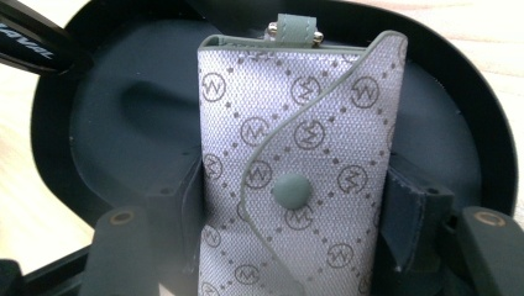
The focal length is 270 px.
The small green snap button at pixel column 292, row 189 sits 8 centimeters from the camera.
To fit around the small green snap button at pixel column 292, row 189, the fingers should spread 1 centimeter.
